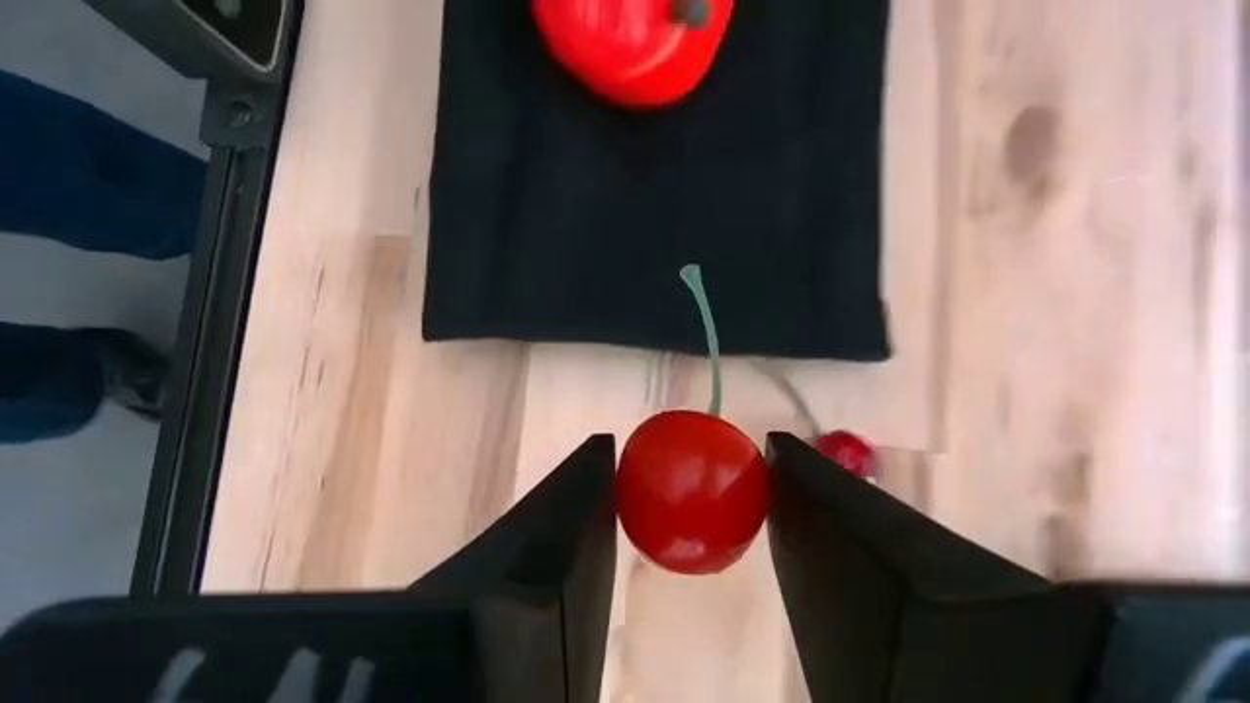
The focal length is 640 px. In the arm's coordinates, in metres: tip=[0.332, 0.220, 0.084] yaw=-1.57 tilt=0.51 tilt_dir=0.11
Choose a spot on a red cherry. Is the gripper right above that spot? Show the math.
Red cherry: pixel (692, 493)
Going straight down, the gripper lands at: (698, 462)
Offset right in the picture ≈ -0.001 m
Offset up in the picture ≈ -0.004 m
Picture right, in the arm's axes = (cos(yaw), sin(yaw)) = (cos(-1.57), sin(-1.57)) = (0.001, -1.000)
Picture up, in the arm's axes = (-sin(yaw), cos(yaw)) = (1.000, 0.001)
Move = offset right × picture right + offset up × picture up = -0.001 × (0.001, -1.000) + (-0.004) × (1.000, 0.001) = (-0.004, 0.001) m
Goal = tip + move = (0.332, 0.220) + (-0.004, 0.001) = (0.328, 0.221) m
Distance to move = √((-0.004)² + 0.001²) = 0.004 m
Lined up (within 0.02 m)? 0.004 < 0.02, so yes
